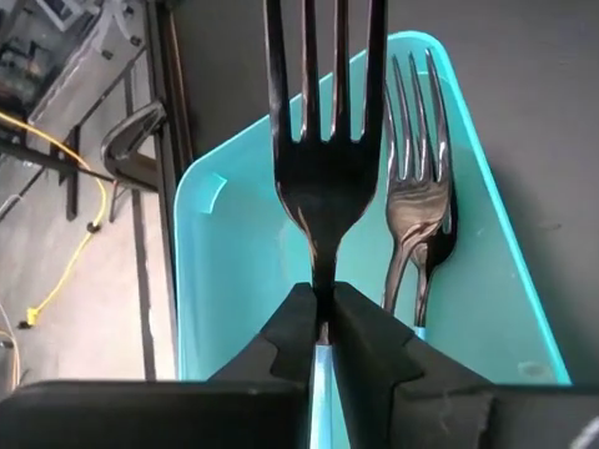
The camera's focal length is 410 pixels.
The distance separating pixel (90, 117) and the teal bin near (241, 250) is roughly 288.2 centimeters.
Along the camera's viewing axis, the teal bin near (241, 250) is 20.7 centimeters out.
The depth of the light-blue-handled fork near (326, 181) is 9.8 centimeters.
